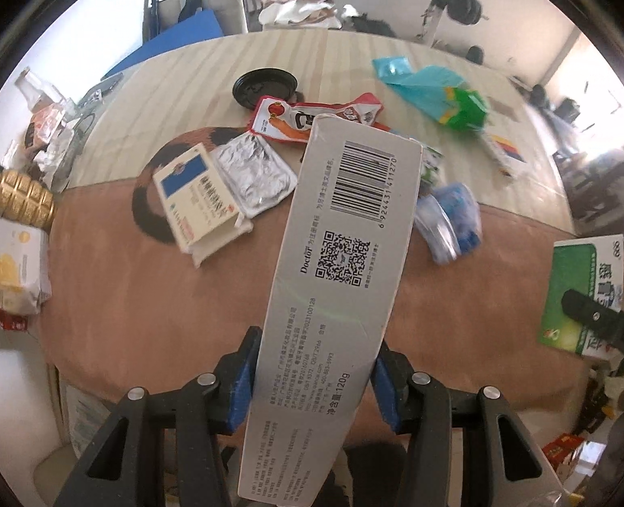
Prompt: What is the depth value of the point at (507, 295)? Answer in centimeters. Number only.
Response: 30.6

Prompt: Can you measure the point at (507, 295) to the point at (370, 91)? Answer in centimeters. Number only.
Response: 44.8

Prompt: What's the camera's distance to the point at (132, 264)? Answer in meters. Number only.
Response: 0.327

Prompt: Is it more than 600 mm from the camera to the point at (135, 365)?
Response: no

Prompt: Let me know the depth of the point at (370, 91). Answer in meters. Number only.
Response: 0.418

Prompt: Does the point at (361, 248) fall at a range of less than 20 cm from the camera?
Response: yes

